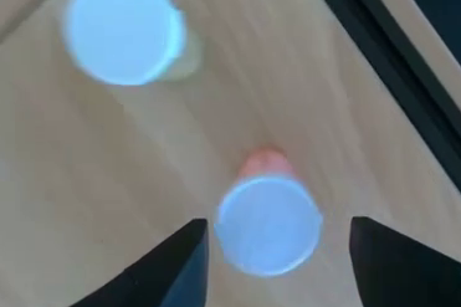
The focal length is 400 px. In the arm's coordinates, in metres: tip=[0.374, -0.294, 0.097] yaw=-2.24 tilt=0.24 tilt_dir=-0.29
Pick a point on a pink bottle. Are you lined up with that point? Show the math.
Pink bottle: at (269, 221)
Where the gripper would land: (280, 238)
Offset right in the picture ≈ -0.003 m
Offset up in the picture ≈ 0.007 m
Picture right, in the arm's axes = (cos(yaw), sin(yaw)) = (cos(-2.24), sin(-2.24)) = (-0.620, -0.784)
Picture up, in the arm's axes = (-sin(yaw), cos(yaw)) = (0.784, -0.620)
Move = offset right * picture right + offset up * picture up = -0.003 * (-0.620, -0.784) + 0.007 * (0.784, -0.620) = (0.007, -0.002) m
New position = tip + move = (0.374, -0.294) + (0.007, -0.002) = (0.381, -0.296) m
Distance to move = sqrt(0.007^2 + (-0.002)^2) = 0.007 m
Lined up (within 0.02 m)? 0.007 < 0.02, so yes
